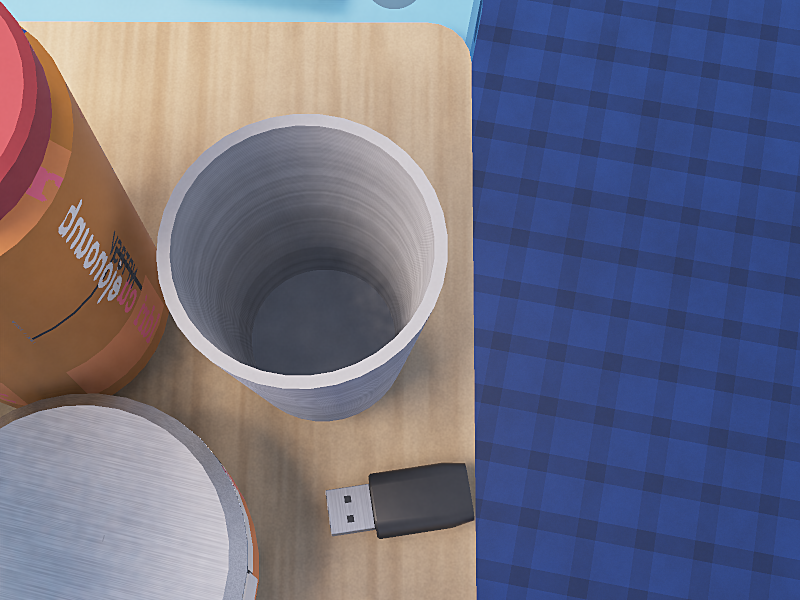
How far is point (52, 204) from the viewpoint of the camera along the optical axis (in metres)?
0.267

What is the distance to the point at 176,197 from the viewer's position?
30.8 centimetres

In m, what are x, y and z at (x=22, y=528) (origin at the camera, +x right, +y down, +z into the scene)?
(-0.093, 0.056, 0.331)

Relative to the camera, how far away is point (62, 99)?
272 millimetres

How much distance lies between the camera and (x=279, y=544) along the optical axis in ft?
1.195

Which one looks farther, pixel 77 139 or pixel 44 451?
pixel 44 451

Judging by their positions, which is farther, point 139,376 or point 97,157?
point 139,376

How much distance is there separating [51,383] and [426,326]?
10.5cm

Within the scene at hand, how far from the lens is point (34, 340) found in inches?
12.16

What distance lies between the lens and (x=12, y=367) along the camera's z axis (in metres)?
0.323

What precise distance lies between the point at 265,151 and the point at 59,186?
0.213ft

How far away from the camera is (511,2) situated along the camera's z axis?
114.9 cm

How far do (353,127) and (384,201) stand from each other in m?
0.026

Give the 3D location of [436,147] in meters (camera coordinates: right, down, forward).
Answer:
(0.011, -0.045, 0.398)

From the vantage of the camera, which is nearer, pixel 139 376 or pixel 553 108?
pixel 139 376

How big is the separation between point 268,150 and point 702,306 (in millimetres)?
795

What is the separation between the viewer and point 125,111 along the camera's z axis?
0.403m
